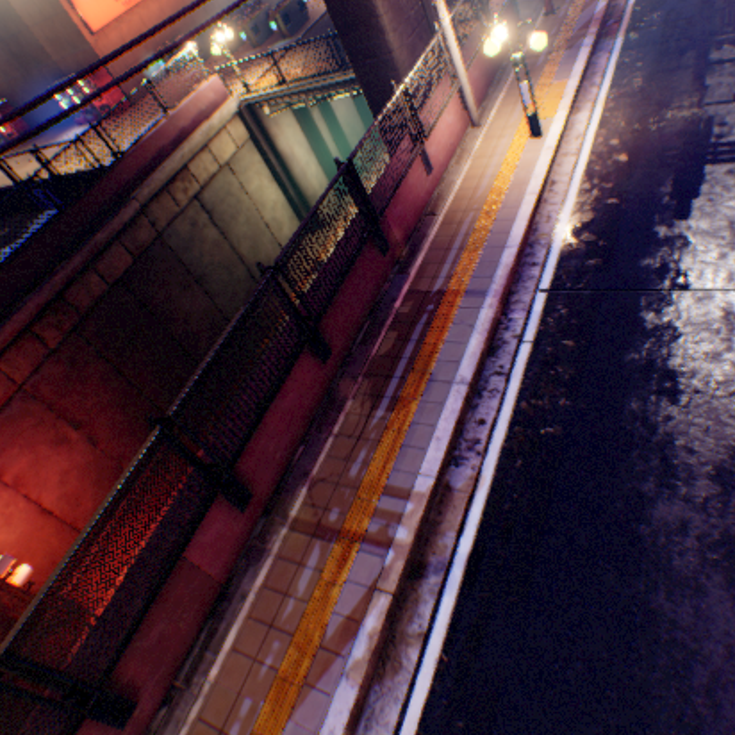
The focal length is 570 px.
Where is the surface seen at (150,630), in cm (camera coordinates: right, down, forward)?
(-226, 271, 634)

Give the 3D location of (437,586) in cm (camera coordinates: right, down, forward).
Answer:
(76, 229, 635)

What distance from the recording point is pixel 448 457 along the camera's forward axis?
23.7ft

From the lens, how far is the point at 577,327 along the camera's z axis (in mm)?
7735

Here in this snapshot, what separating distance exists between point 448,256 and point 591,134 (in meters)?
3.99

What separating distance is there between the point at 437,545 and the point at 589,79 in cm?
1051

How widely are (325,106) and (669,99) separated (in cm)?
1639

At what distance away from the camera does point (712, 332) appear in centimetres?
685

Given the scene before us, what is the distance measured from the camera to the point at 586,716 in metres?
5.15

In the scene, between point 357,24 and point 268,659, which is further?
point 357,24

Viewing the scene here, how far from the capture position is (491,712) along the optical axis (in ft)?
17.9

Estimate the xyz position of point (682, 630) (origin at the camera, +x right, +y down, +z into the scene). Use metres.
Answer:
(2.77, 2.27, 5.22)

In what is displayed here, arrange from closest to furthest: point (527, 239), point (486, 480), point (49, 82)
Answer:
point (486, 480) < point (527, 239) < point (49, 82)

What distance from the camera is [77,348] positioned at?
16.3 meters

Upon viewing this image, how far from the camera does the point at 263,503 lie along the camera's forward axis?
760cm

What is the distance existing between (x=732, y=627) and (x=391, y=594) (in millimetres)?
3113

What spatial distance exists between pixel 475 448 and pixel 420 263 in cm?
378

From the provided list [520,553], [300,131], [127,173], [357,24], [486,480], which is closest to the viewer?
[520,553]

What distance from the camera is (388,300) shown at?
30.7 feet

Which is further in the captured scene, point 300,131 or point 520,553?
point 300,131

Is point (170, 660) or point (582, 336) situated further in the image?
point (582, 336)

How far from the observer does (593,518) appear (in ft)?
20.1

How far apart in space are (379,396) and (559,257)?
3.58m
